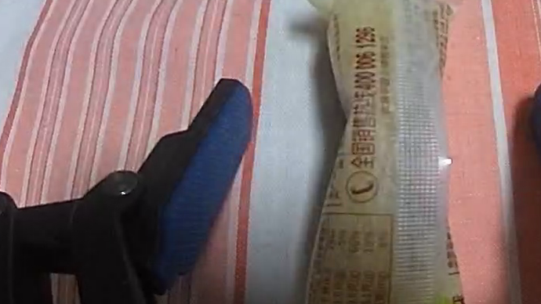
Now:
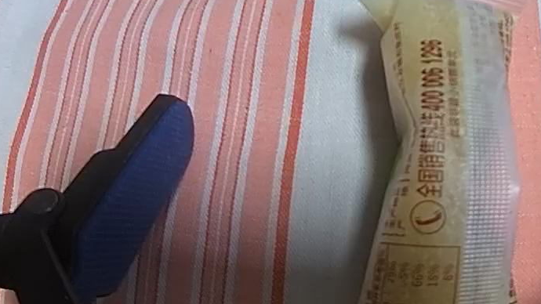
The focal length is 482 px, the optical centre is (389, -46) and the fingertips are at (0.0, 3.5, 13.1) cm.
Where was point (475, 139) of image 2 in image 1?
[405, 114]
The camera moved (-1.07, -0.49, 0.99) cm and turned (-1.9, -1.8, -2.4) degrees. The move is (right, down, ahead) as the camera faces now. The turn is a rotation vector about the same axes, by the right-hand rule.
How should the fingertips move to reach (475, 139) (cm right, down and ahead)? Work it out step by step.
Same point in image 1: (405, 114)
Lens distortion: too large to triangulate
Depth by eye ≈ 8.2 cm
Right of the camera ≈ 1.6 cm
Down from the camera ≈ 3.3 cm
Offset = (right, down, depth) − fingertips = (1.6, 3.3, 8.2) − (0.0, 3.5, 13.1) = (1.6, -0.2, -4.9) cm
Between the fingers? maybe
